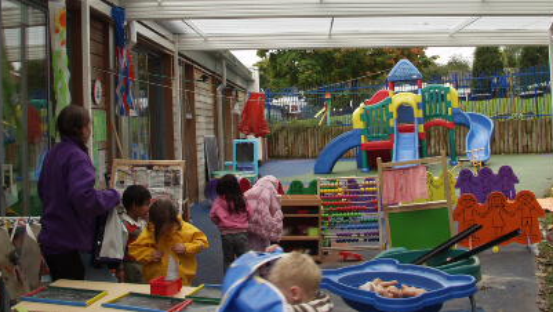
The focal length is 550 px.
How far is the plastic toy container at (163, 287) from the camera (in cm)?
321.1
